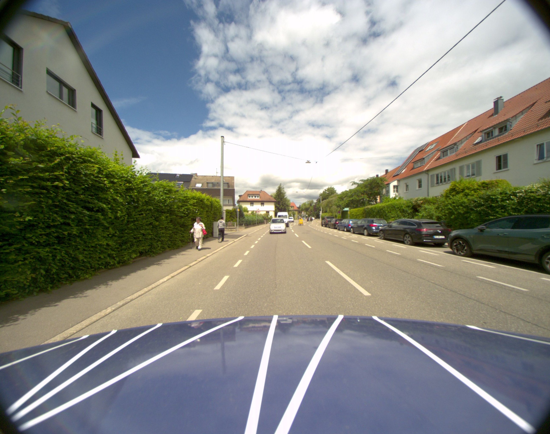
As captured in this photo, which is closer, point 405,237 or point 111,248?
point 111,248

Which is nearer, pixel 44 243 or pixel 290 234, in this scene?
pixel 44 243

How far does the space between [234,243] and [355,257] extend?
7.86 meters

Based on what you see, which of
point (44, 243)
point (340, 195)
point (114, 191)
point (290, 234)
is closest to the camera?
point (44, 243)

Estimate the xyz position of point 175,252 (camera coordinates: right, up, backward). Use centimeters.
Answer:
(-473, -159, -908)

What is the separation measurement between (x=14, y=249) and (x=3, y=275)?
47 centimetres

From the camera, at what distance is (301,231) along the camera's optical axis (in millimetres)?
22094

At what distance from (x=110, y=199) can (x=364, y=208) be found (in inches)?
1055

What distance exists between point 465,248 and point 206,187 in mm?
34638

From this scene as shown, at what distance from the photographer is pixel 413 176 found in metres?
28.4

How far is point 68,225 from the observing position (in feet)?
13.8

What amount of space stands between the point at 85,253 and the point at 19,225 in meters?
1.69

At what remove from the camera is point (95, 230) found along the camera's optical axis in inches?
191

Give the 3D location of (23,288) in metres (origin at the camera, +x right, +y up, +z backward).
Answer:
(-4.70, -1.29, -3.60)

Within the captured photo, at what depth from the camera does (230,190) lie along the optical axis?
35.5 meters

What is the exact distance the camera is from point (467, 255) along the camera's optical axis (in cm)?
731

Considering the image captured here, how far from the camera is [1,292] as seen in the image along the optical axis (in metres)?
3.34

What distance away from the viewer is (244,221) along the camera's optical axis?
91.7 ft

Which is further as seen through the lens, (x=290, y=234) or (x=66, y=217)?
(x=290, y=234)

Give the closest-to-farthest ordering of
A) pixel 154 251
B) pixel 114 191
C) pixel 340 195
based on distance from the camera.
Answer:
pixel 114 191, pixel 154 251, pixel 340 195

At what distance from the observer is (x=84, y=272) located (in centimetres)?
474

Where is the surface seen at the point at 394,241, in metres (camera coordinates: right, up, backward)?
(8.08, -1.49, -13.19)

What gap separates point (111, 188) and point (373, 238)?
15.4m
